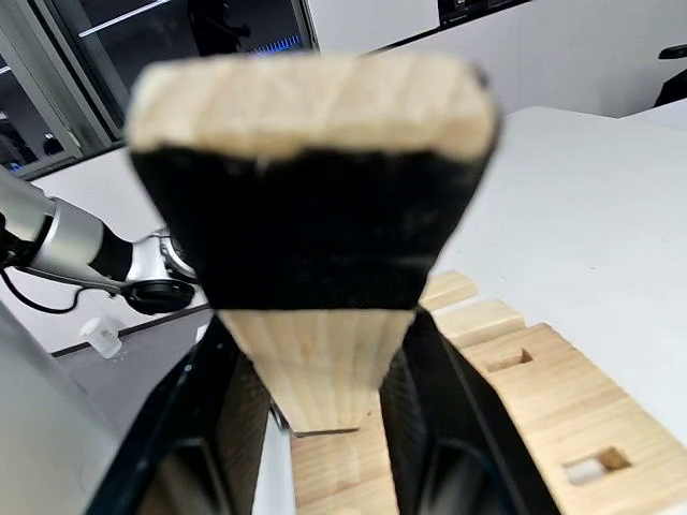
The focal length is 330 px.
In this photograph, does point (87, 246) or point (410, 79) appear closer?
point (410, 79)

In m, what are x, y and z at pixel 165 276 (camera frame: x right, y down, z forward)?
(-0.182, 0.001, 0.348)

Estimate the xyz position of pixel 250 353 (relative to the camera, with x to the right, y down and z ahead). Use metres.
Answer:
(-0.017, 0.015, 0.062)

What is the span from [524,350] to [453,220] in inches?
10.66

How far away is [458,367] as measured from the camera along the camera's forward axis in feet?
0.203

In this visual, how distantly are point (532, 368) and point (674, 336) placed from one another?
0.420ft

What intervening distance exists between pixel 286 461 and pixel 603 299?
328 millimetres

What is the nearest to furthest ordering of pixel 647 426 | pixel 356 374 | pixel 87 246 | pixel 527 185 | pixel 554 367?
pixel 356 374
pixel 647 426
pixel 554 367
pixel 87 246
pixel 527 185

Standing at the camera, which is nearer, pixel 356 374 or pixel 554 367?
pixel 356 374

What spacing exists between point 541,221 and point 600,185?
0.391 feet

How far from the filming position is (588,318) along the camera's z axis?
0.987 ft

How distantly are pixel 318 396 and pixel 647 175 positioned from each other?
0.595m

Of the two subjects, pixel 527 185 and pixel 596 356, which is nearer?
pixel 596 356

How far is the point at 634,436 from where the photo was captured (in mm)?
197

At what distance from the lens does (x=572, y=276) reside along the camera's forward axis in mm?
347

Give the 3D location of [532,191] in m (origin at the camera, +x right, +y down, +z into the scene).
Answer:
(0.304, -0.130, 0.507)

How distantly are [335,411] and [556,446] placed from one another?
0.619ft

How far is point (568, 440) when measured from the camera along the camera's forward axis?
0.207m

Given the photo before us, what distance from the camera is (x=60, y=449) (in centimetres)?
23.9

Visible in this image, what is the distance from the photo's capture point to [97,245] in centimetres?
32.4

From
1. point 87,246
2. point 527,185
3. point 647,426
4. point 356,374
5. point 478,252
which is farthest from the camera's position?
point 527,185

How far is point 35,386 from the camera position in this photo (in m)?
0.232

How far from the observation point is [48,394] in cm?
24.3
